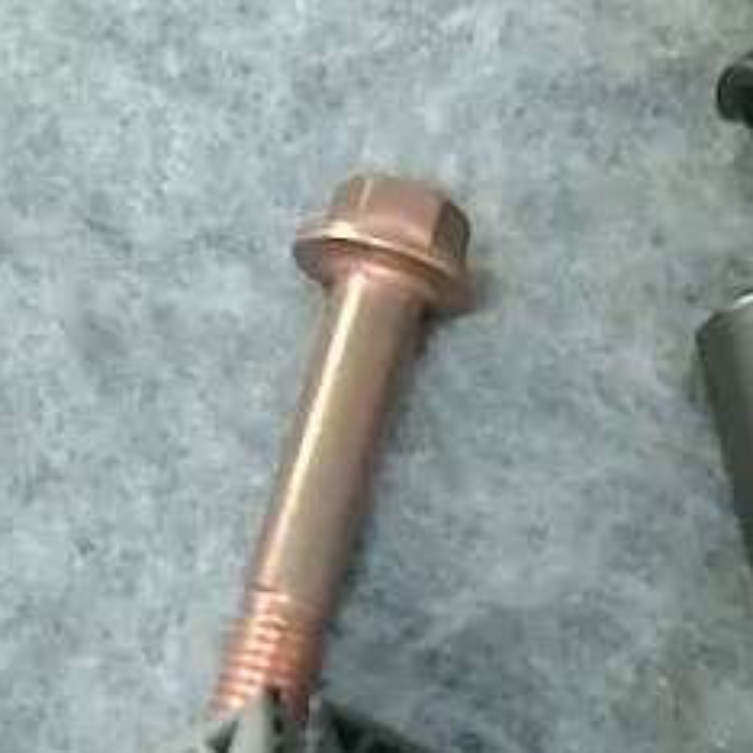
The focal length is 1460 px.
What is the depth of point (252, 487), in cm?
14.7
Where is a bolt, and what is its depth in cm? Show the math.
Position in the image: (333, 455)
Edges: (304, 715), (398, 179)
Apparent size = sqrt((398 - 304)**2 + (715 - 179)**2) = 544 px
Physical size ~ 5.3 cm
Depth = focal length * physical size / apparent size = 1460 * 5.3 / 544 = 14.2 cm
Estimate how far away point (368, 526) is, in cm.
14.7
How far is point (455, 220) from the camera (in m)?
0.145
